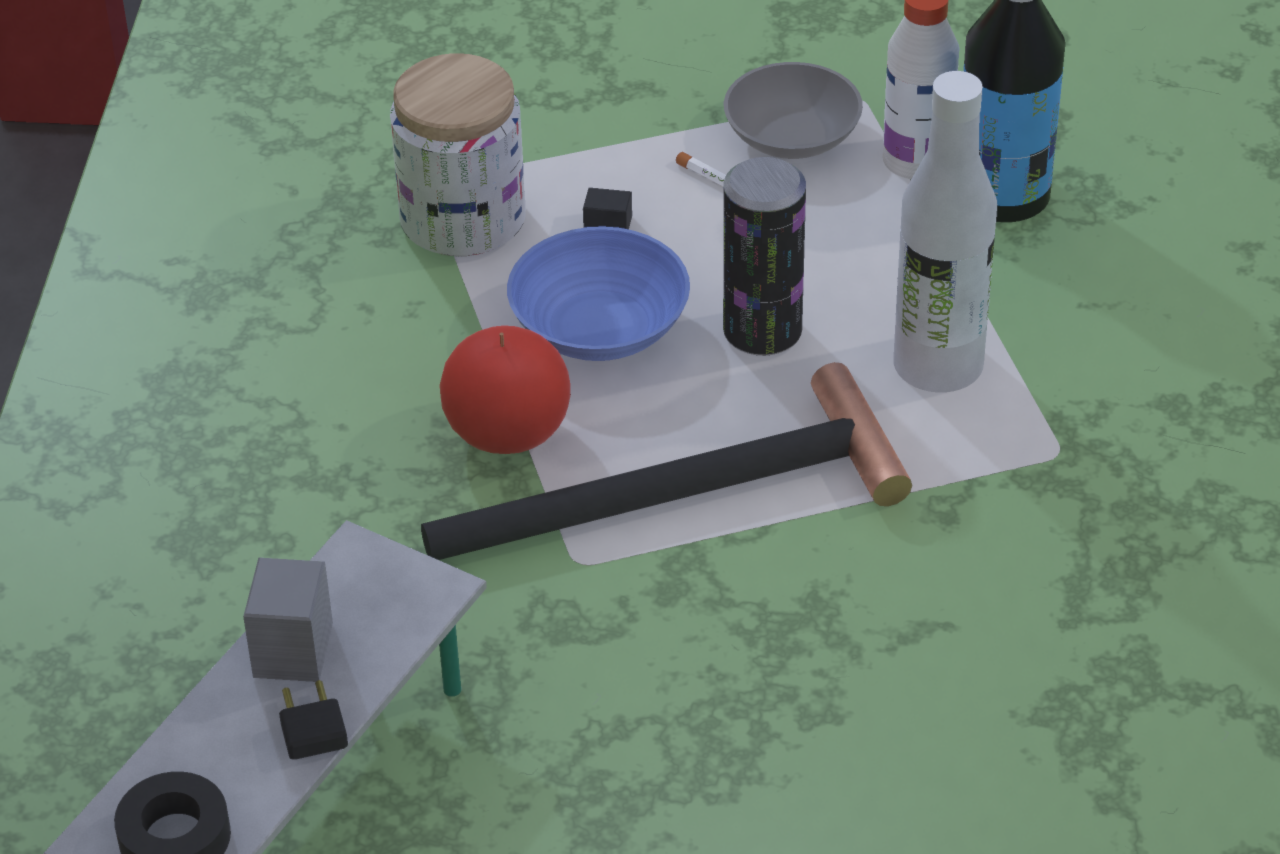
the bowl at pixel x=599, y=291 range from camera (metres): 2.10
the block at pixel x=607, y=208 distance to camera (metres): 2.13
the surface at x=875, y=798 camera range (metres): 1.79
